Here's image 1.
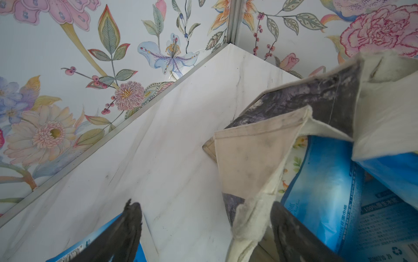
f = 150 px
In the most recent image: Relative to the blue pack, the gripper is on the left.
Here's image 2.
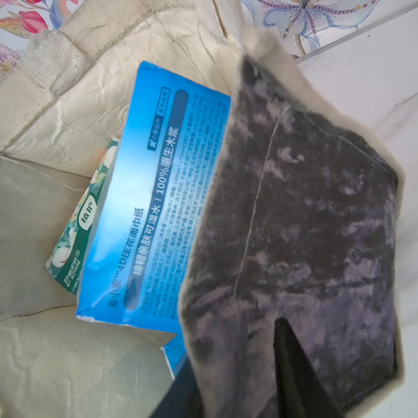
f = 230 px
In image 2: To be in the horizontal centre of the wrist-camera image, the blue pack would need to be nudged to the right.
